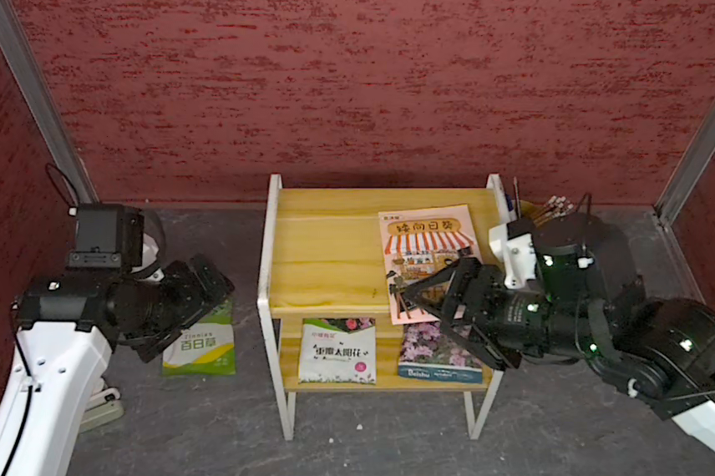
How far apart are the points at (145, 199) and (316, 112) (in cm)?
42.9
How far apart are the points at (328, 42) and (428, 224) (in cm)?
41.6
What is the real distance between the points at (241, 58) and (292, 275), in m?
0.483
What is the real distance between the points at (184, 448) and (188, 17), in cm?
66.7
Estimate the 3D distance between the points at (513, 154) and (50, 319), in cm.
91.0
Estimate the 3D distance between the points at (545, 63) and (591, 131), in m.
0.188
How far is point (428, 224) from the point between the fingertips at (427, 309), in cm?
13.2
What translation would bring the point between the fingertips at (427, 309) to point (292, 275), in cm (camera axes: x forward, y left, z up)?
4.0, 15.1, 3.7
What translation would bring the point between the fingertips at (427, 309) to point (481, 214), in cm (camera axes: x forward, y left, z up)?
10.8, -8.2, 11.3
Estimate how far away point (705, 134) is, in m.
1.100
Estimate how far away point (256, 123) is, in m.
1.114
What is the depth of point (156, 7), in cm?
93.8
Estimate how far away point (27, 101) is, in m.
1.038
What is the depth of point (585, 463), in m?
0.907
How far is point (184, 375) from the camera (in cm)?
98.6
